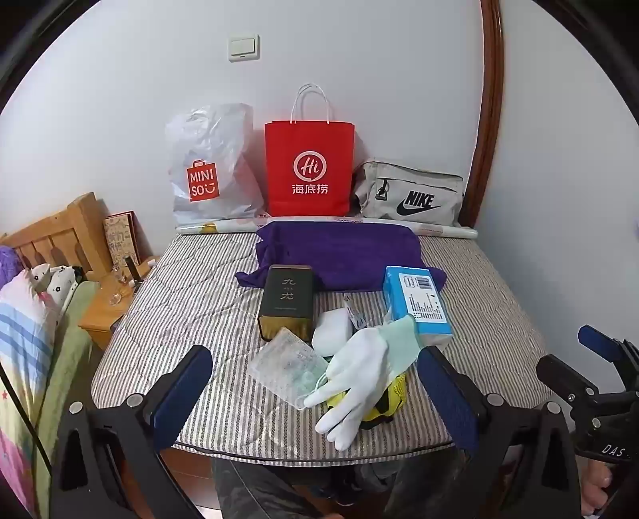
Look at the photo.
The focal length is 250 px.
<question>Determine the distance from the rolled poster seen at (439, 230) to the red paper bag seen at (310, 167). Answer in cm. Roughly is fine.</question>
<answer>Approx. 40 centimetres</answer>
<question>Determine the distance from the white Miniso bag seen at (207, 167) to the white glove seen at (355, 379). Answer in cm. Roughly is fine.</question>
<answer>Approx. 55 centimetres</answer>
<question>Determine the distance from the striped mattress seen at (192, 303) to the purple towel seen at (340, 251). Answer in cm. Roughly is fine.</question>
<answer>Approx. 34 centimetres</answer>
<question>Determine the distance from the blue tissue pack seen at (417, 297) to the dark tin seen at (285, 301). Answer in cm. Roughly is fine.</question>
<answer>Approx. 21 centimetres</answer>
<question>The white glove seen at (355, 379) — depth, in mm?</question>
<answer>Approx. 268 millimetres</answer>
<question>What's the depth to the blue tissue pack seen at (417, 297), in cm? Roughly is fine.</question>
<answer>Approx. 38 centimetres</answer>
